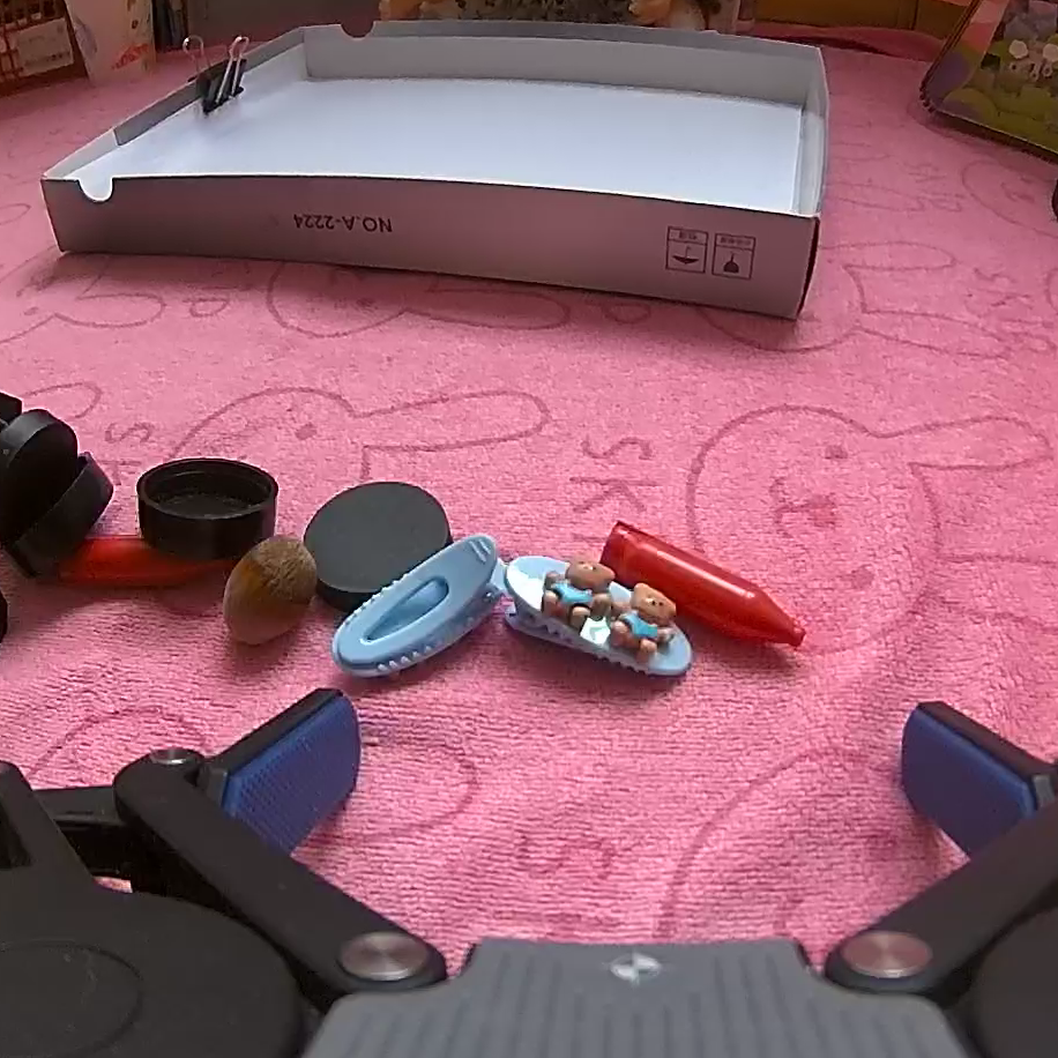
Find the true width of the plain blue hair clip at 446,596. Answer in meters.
Something like 0.017 m.
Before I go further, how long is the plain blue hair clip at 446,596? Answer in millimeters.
It measures roughly 37 mm.
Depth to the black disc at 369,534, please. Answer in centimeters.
Roughly 18.3 cm from the viewpoint.
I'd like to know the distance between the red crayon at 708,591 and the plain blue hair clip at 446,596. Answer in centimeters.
5.2 cm or so.
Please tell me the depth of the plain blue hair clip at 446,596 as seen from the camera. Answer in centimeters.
I'd estimate 16.5 cm.
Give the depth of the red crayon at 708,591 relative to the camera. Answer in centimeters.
The depth is 17.1 cm.
